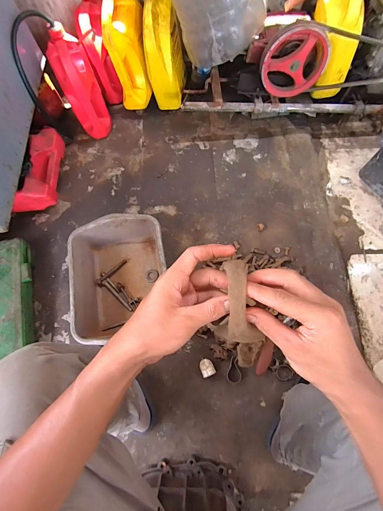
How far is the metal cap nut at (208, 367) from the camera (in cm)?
71.5
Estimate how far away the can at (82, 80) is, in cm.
90.2
